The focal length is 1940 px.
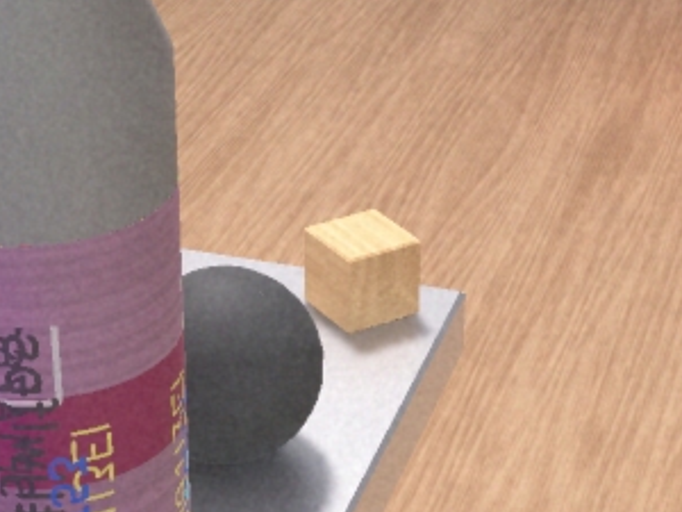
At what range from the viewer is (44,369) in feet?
1.622

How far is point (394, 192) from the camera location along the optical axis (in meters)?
2.524

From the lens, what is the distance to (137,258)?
49.5cm

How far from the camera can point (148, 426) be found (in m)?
0.520

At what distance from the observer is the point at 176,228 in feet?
1.680

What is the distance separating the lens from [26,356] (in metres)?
0.492

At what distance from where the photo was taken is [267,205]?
2.485 meters
